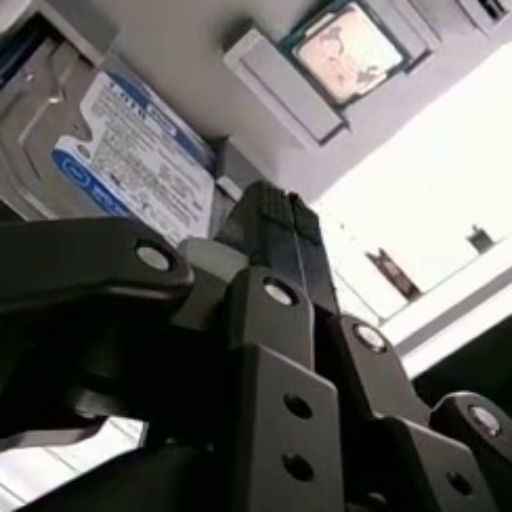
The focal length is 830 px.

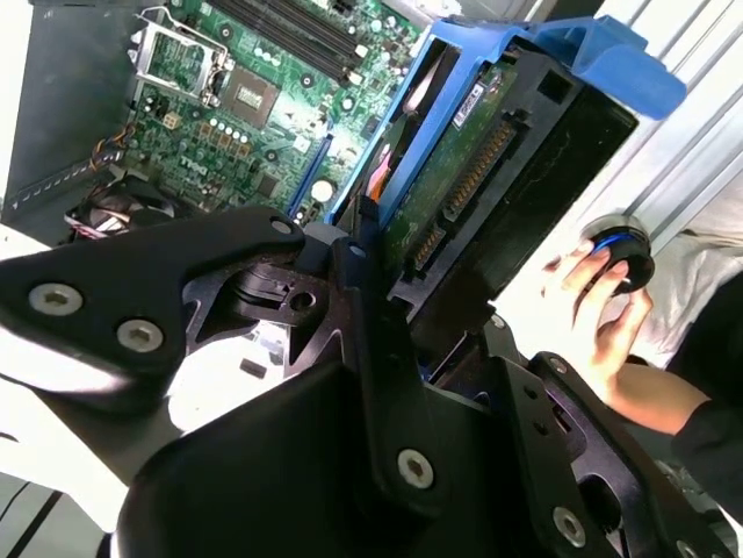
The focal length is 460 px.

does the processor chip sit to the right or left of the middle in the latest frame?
left
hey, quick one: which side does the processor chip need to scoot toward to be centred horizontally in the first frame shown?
left
